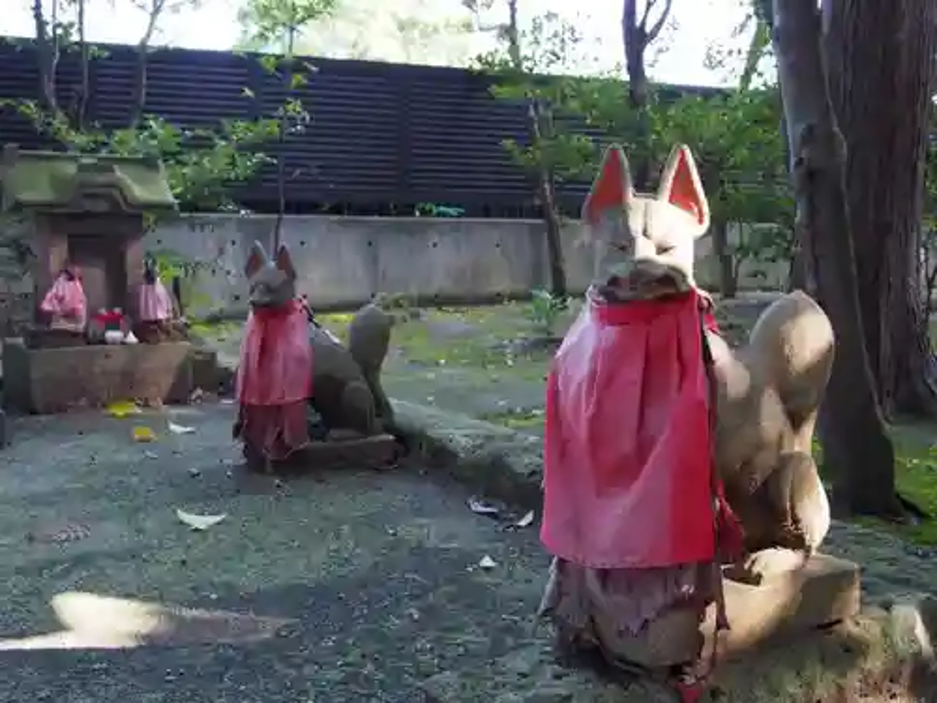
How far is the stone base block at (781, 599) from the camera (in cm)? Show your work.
Edge pixels: (727, 617), (860, 579)
Real size ≈ 33.0 cm
Size in the image = √((860 - 727)² + (617 - 579)²) = 138 px
Focal length ≈ 1040 px
Distance from the camera = focal length · real size / size in the image = 1040 · 33.0 / 138 = 248.7 cm
